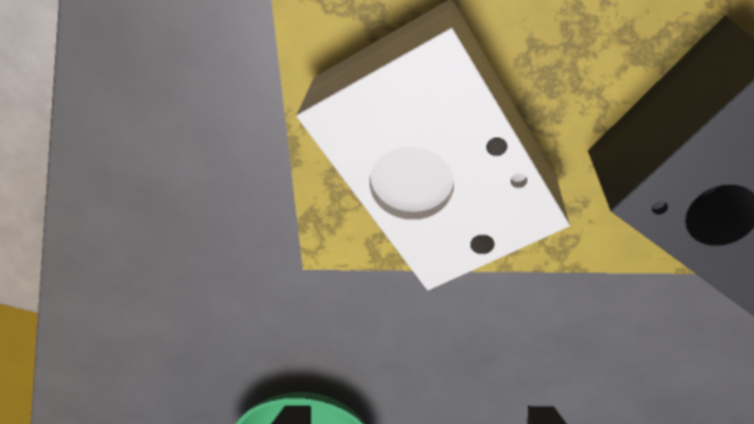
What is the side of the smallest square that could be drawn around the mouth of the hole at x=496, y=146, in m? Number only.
0.011

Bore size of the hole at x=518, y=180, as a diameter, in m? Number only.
0.009

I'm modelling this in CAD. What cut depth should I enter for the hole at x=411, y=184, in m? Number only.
0.008

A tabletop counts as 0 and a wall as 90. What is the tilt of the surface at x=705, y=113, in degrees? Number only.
89

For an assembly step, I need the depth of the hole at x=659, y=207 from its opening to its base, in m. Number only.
0.005

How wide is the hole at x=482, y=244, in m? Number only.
0.014

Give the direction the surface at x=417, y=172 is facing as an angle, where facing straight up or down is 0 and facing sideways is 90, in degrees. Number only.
0

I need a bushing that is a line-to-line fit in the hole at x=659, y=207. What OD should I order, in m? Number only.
0.008

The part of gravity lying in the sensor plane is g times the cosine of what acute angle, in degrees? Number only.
56

